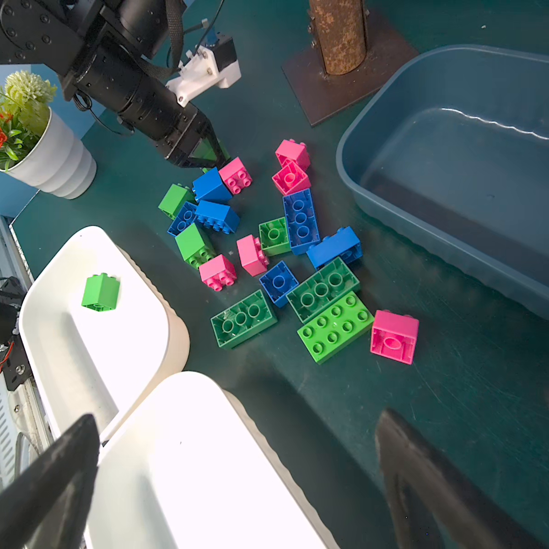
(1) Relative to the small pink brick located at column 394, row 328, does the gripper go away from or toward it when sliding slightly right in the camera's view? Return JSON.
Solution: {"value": "toward"}
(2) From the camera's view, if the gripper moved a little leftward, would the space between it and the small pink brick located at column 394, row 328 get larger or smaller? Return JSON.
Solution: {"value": "larger"}
